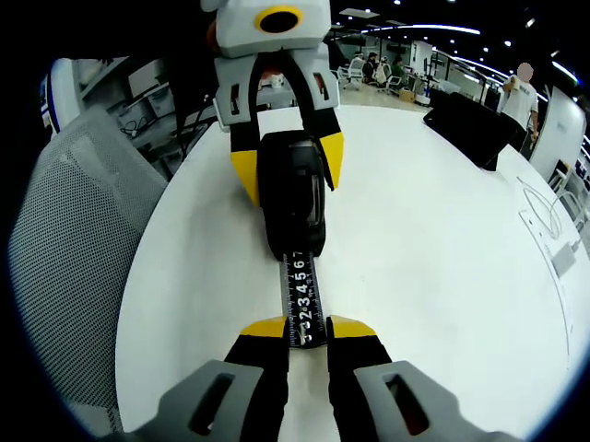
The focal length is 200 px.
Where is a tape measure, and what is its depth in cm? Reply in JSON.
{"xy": [298, 269], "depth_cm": 14.3}
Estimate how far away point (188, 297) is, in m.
0.139
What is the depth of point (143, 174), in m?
0.217
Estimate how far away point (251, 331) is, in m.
0.082
